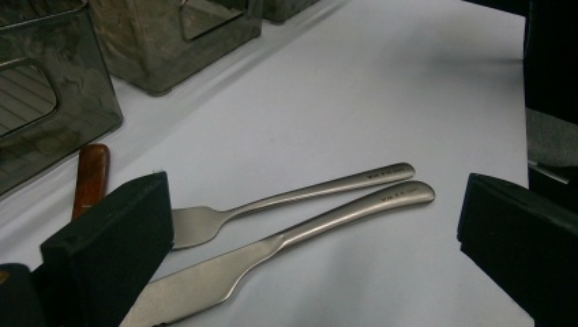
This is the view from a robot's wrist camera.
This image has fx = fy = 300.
Question: Checking: how far is the surface at (66, 211) from the surface at (406, 47)? Roughly is fine.
Answer: 35 cm.

Question: Which object has the greater depth, the surface at (248, 76) or the surface at (406, 47)?
Answer: The surface at (406, 47).

Question: Is the surface at (400, 188) farther from the camera than the surface at (225, 222)? (yes/no)
Answer: Yes.

Question: the surface at (66, 211) further than 7 cm from cam
(yes/no)
Answer: Yes.

Question: Depth reading at the surface at (346, 29)? Roughly is fine.
Answer: 35 cm.

Question: What's the depth of the surface at (300, 116) in this frame? Roughly is fine.
Answer: 23 cm.

